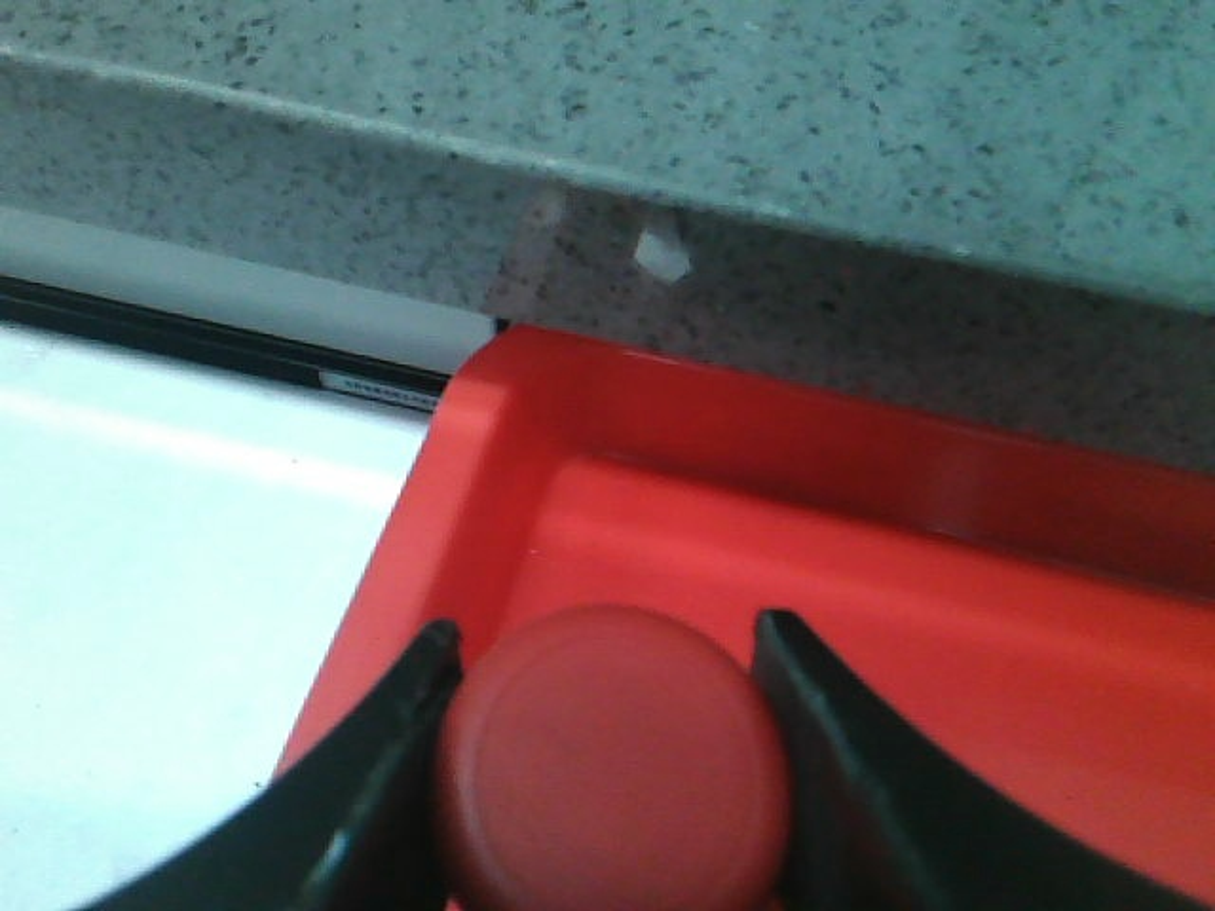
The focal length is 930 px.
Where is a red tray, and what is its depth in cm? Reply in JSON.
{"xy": [1010, 583], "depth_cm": 21.5}
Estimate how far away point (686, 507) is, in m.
0.221
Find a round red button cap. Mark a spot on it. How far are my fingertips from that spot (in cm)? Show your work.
Where the fingertips would meet: pixel (625, 689), depth ≈ 11.7 cm
Round red button cap: pixel (614, 773), depth ≈ 8.6 cm
Ahead = object depth − fingertip depth = 8.6 − 11.7 = -3.1 cm
Right of the fingertips ≈ -0.2 cm
Down from the fingertips ≈ -0.1 cm
Distance = √(ahead² + right² + down²) = √((-3.1)² + (-0.2)² + (-0.1)²) = 3.1 cm
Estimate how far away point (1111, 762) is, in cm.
19.4
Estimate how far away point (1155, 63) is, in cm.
17.6
